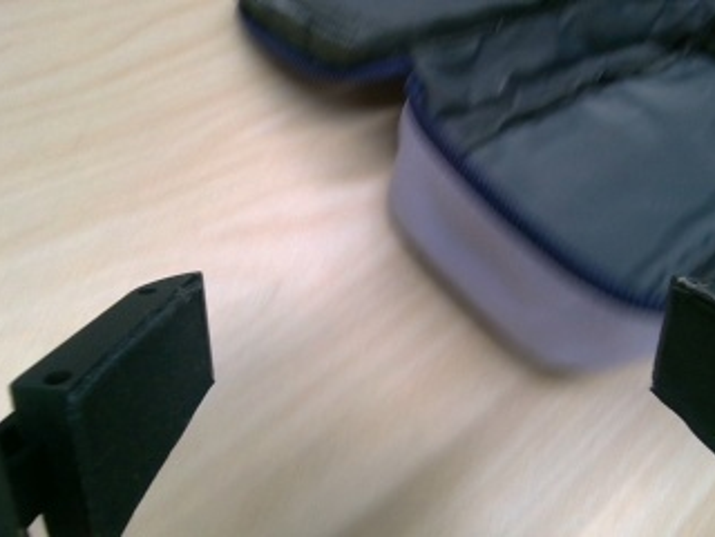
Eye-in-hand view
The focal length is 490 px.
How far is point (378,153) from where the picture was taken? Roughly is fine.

18 cm.

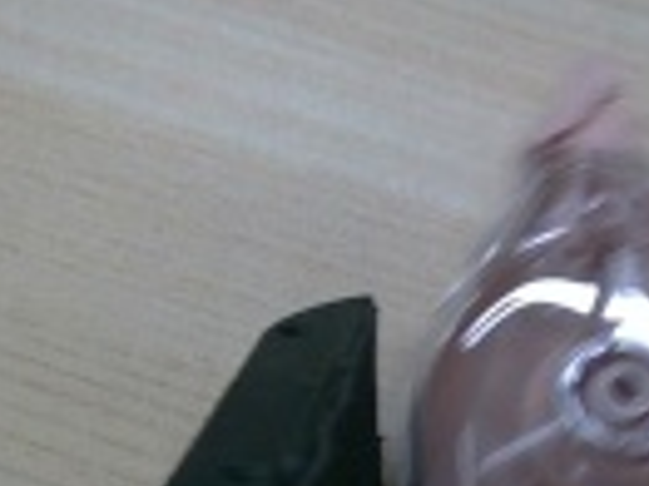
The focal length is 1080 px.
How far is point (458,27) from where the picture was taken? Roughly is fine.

14 cm.

